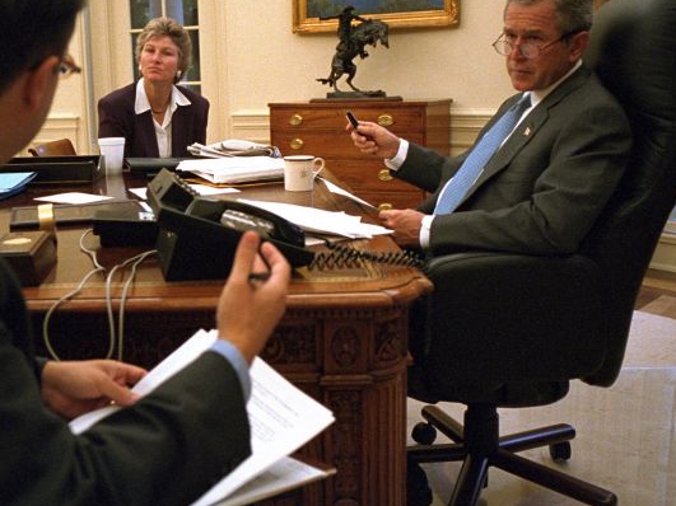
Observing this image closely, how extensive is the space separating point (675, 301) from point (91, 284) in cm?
354

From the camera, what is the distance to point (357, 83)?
5.15 m

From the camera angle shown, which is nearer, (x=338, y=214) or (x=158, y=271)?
(x=158, y=271)

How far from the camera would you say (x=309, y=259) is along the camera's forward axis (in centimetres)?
137

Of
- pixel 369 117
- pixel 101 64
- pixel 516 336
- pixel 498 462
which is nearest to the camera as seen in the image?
pixel 516 336

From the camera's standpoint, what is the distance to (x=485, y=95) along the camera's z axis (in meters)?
4.96

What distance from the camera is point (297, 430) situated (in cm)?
105

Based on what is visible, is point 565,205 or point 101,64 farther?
point 101,64

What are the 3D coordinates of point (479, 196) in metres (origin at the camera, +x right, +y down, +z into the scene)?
(0.36, -0.15, 2.12)

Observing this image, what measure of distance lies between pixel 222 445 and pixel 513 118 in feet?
5.71

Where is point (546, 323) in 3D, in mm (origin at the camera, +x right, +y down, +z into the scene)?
(465, 156, 1865)

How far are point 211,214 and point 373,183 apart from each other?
329 cm

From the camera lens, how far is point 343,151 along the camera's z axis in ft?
15.1

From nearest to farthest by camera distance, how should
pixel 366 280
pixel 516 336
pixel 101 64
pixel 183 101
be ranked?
1. pixel 366 280
2. pixel 516 336
3. pixel 183 101
4. pixel 101 64

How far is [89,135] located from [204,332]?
4.79 m

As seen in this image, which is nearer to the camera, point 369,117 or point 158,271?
point 158,271

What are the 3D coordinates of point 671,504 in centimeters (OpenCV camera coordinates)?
(90, 68, 232)

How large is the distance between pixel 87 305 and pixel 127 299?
0.07 meters

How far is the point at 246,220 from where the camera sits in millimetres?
1373

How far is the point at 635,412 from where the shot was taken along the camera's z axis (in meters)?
2.92

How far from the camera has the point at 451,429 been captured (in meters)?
2.47

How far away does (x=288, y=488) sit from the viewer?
999 mm

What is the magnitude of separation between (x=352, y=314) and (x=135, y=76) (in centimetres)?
478
